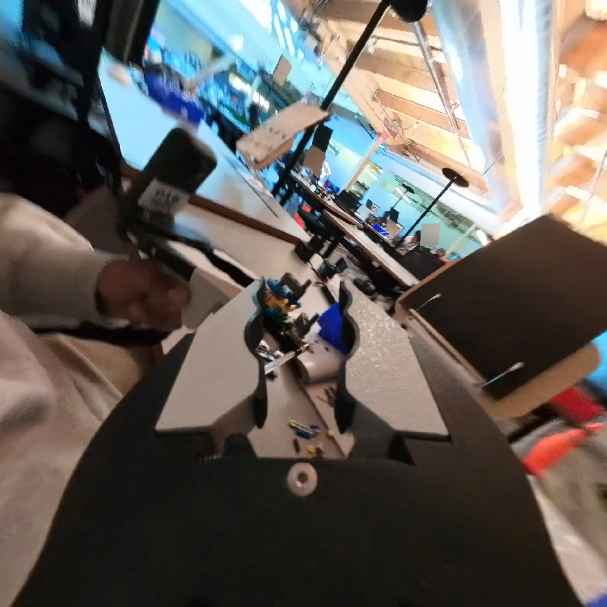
Looking at the point at x=508, y=427 and the point at x=365, y=334, the one further back is the point at x=508, y=427.
The estimated distance from the point at x=365, y=334 to the point at x=537, y=50 is 337.2cm.
The depth of the point at x=155, y=217 is 23.7cm.
As the crow flies, the point at x=155, y=217 to the point at x=508, y=427 is 379.3cm.
Given the point at x=537, y=50 and the point at x=426, y=56, the farther one from the lens is the point at x=426, y=56.
